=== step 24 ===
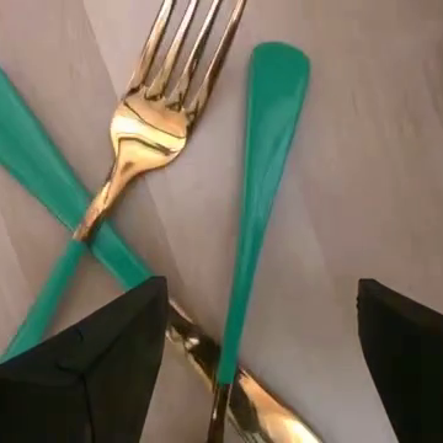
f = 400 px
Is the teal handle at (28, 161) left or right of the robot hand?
Left.
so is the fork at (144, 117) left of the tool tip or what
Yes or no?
Yes.
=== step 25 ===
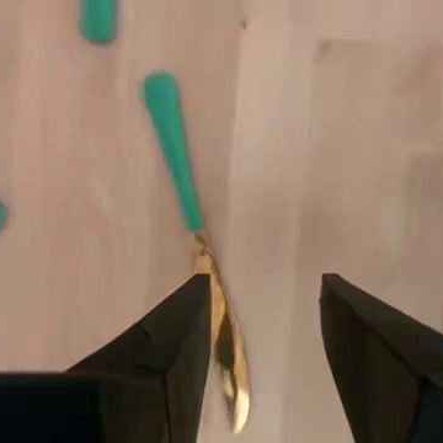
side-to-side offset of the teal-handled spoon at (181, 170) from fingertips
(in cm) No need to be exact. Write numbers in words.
Left: four centimetres.
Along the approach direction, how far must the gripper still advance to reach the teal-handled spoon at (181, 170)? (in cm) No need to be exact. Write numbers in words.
Fifteen centimetres.
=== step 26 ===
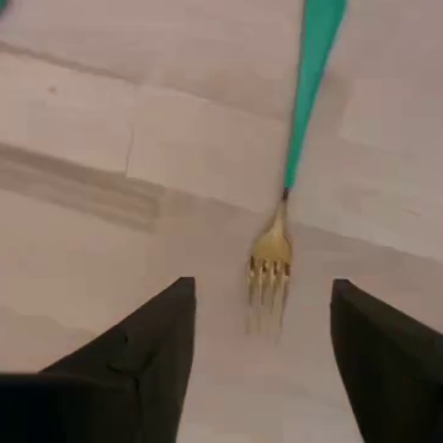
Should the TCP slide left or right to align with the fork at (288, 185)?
Right.
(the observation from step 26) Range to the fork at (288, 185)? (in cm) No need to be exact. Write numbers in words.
Twenty-one centimetres.
